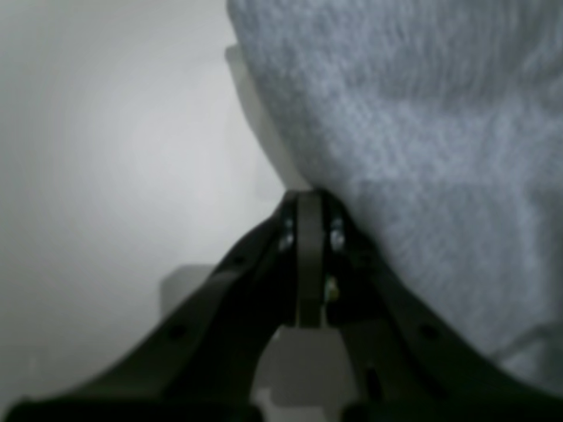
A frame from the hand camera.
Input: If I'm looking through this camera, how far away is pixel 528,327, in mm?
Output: 117 millimetres.
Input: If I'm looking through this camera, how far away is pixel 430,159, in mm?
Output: 120 millimetres.
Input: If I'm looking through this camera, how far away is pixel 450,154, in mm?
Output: 122 millimetres.
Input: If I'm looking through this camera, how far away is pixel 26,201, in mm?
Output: 125 millimetres.
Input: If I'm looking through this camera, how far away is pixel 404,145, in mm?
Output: 118 millimetres.
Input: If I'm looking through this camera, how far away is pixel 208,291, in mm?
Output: 74 millimetres.
